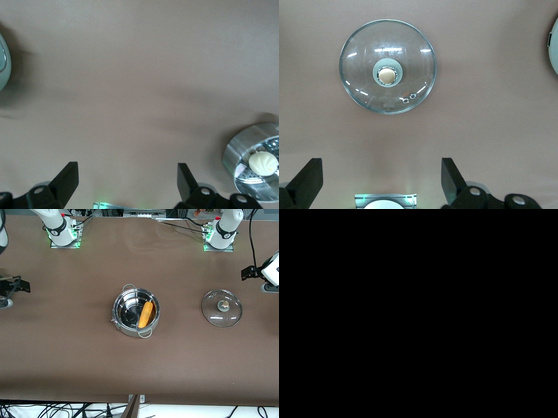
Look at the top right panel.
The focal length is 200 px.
1. How far the fingers are from the lid at <387, 66>? (Unit: millimetres) Tell me briefly.
The lid at <387, 66> is 332 millimeters away.
